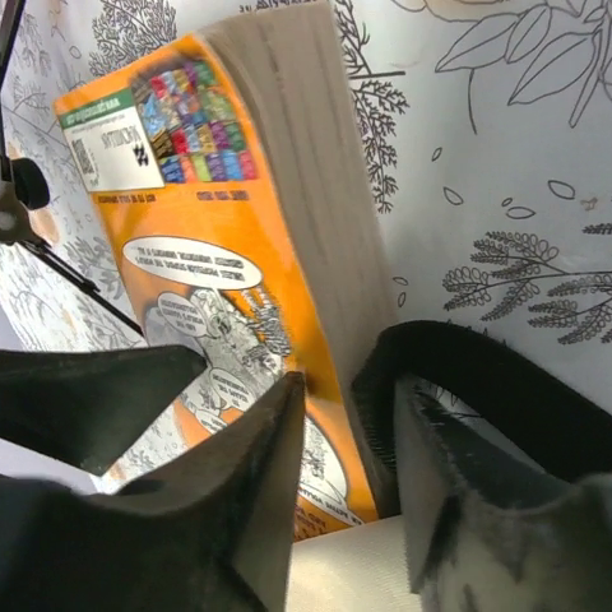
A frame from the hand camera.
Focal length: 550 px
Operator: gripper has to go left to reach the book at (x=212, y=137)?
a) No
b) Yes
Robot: b
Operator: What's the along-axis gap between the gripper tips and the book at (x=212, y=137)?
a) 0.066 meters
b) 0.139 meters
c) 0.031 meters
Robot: c
